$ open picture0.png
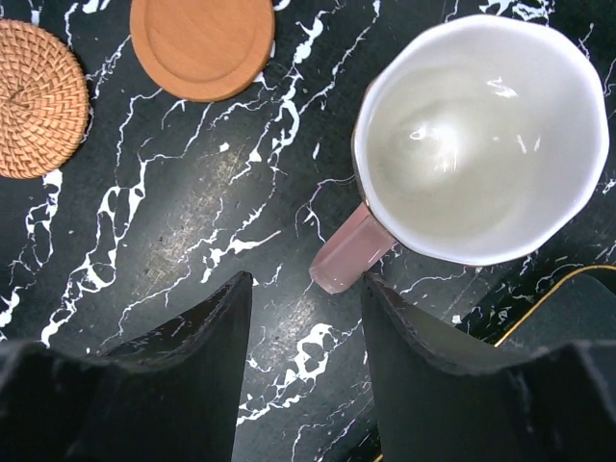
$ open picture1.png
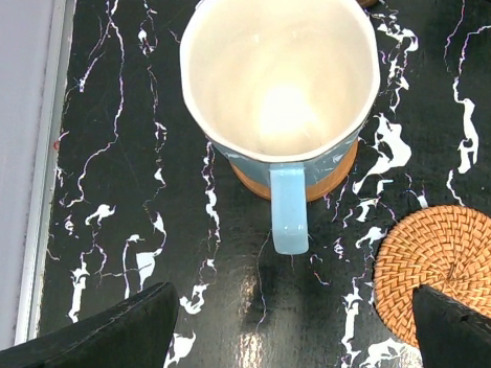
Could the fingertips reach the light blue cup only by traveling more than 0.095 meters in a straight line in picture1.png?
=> yes
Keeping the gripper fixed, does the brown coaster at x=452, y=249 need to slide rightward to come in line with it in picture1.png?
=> no
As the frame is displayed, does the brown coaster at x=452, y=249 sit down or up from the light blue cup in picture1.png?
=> down
